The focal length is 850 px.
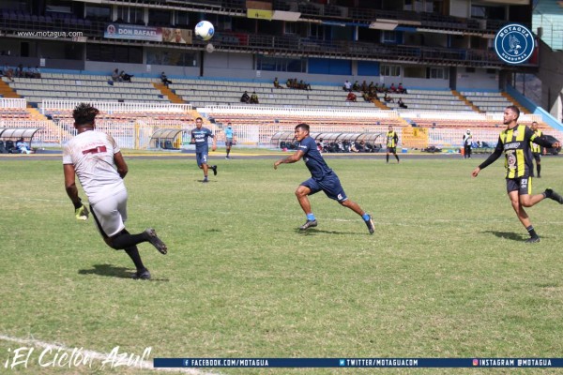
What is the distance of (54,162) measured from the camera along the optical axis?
3406 centimetres

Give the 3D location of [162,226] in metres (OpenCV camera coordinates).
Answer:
(-1.98, 0.65, 14.24)

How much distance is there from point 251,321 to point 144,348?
1230 millimetres

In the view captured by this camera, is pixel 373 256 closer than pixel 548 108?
Yes

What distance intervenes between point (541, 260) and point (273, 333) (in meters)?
5.31

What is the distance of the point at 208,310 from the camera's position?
308 inches

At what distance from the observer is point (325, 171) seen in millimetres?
13891

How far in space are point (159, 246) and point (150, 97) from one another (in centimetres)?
5026

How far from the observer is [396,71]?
250 ft

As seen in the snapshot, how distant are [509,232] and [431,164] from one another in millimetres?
25619

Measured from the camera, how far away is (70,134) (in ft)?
154

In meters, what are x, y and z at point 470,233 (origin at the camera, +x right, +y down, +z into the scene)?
(3.06, 0.75, 13.80)

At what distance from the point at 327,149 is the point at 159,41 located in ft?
55.8

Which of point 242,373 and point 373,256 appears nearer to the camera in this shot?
point 242,373

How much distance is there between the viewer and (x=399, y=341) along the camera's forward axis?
6812mm

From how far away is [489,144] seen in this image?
60219 millimetres

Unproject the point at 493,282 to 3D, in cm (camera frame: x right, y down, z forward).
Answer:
(234, 105, 943)

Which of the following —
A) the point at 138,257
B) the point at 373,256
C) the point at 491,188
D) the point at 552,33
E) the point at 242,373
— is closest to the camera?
the point at 242,373

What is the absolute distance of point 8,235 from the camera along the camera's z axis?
41.5 ft

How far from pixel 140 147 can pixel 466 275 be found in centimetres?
3944

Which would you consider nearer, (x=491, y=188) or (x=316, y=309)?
(x=316, y=309)

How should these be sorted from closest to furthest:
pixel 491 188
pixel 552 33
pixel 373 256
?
pixel 373 256, pixel 491 188, pixel 552 33

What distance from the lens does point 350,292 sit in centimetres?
876
